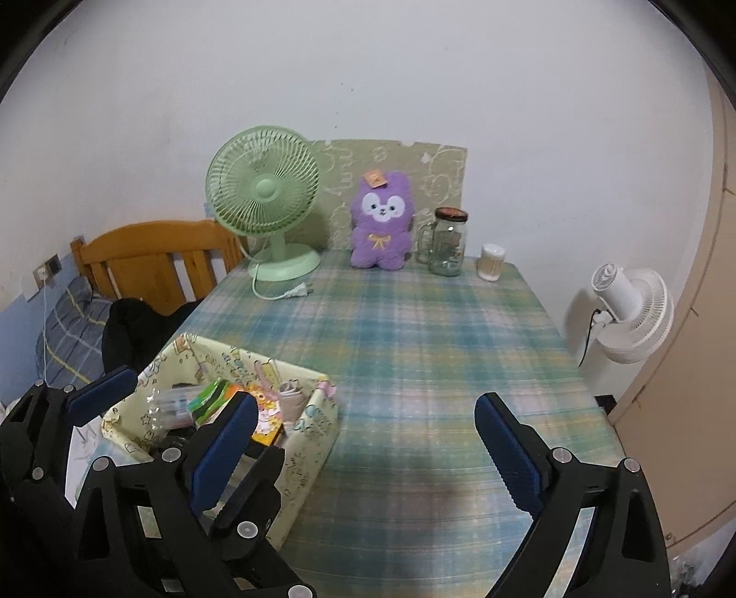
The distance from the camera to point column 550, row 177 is 541 millimeters.
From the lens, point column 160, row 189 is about 624 millimeters away.
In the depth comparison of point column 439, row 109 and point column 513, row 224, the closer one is point column 439, row 109.
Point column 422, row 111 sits 503 millimeters from the camera.
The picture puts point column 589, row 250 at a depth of 631 millimeters.
